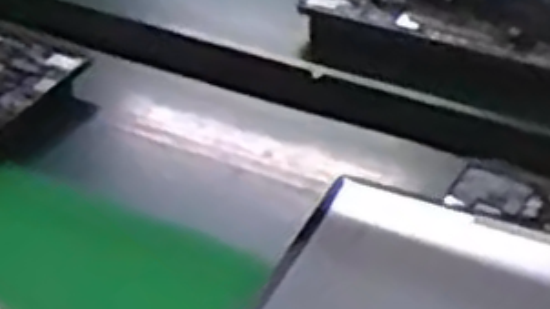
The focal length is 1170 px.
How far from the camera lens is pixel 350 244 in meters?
0.77

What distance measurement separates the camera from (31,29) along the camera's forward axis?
3.400 ft

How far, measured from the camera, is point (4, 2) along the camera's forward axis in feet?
3.57

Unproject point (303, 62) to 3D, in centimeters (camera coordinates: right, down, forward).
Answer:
(2.4, -7.8, 99.4)

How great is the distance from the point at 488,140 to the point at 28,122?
36.2 centimetres

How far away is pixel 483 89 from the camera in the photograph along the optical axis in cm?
94.6

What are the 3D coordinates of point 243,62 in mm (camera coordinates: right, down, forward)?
(-28, -80, 1020)

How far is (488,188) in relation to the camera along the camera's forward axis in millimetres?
805

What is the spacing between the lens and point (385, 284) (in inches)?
29.16

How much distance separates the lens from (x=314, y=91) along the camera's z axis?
0.98m

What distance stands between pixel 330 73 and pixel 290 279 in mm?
291

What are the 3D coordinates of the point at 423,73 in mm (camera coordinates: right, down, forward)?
(122, -66, 961)

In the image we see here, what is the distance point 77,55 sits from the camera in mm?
1013

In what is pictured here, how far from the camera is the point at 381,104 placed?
958mm
